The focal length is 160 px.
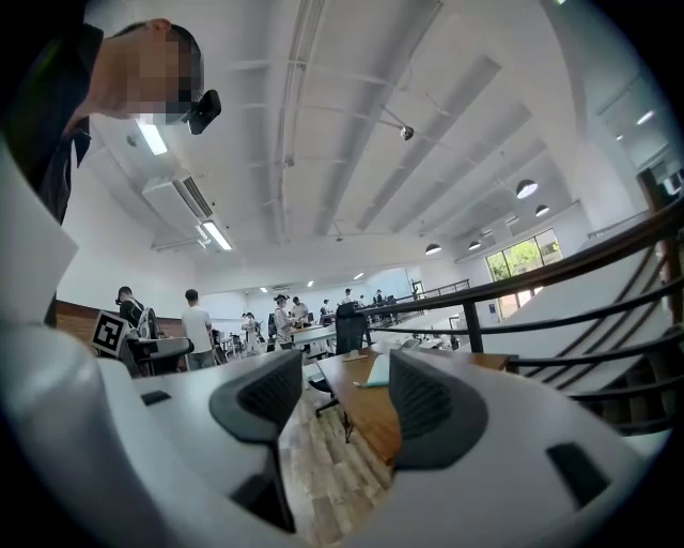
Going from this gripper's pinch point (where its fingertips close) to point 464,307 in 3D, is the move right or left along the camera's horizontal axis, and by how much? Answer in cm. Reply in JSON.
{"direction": "right", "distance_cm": 67.5}

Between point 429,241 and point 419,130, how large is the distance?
4.692 m

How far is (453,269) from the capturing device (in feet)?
16.683

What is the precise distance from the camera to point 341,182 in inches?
123.67

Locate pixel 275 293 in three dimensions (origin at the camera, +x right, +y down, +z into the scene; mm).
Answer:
(-2200, 806, 4997)

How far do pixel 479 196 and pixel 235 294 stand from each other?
8.242 metres

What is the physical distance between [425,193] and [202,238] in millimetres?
5456

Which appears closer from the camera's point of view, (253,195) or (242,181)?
(242,181)

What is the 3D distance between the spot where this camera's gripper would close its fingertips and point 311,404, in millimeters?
2168

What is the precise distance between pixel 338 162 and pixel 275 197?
1.380 m

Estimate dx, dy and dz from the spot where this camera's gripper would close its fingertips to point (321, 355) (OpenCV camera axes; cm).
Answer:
(-23.8, 94.9, 160.8)

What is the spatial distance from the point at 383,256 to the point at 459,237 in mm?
3269

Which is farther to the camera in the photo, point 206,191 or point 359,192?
point 359,192

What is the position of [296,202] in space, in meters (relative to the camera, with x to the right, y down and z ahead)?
(-1.021, -1.483, 3.362)

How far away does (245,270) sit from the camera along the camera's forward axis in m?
4.140

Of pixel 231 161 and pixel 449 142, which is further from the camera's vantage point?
pixel 449 142

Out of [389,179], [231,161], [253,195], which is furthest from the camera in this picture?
[389,179]

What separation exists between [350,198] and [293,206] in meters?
1.393

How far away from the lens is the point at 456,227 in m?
5.141

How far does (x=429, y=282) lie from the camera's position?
5033 mm

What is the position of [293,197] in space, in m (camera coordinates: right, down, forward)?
(-1.038, -1.521, 3.159)

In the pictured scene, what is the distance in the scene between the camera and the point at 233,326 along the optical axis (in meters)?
4.294

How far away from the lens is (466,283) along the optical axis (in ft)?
15.722

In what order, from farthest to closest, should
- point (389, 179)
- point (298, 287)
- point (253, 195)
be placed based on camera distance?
point (298, 287)
point (389, 179)
point (253, 195)

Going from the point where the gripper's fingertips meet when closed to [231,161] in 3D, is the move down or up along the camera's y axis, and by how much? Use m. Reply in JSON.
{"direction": "up", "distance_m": 1.699}

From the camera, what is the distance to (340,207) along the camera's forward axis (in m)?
4.020

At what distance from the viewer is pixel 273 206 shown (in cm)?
306.2
